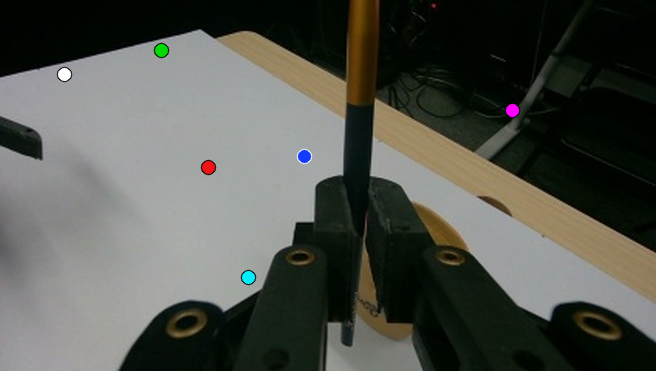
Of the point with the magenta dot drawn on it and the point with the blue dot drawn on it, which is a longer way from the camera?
The point with the magenta dot drawn on it
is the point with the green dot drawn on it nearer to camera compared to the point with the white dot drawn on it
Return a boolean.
False
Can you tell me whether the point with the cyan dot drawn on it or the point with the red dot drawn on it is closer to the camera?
The point with the cyan dot drawn on it
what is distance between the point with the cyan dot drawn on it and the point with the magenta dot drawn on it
1797mm
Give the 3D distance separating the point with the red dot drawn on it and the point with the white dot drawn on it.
277mm
